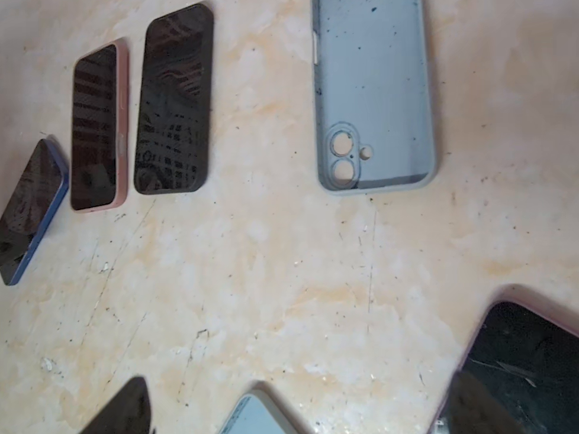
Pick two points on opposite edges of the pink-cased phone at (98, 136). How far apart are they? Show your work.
Physical span ≈ 14.9 cm
Edges: (98, 210), (100, 48)
Apparent span = √((100 - 98)² + (210 - 48)²) = 162 px
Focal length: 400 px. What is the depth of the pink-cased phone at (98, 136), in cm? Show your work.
Distance = focal length × physical span / apparent span = 400 × 14.9 / 162 = 36.8 cm
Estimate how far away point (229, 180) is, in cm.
30.4
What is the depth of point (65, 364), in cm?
37.4
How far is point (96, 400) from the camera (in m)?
0.347
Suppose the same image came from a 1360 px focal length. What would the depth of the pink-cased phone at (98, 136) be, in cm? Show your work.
Distance = focal length × physical span / apparent span = 1360 × 14.9 / 162 = 125.1 cm
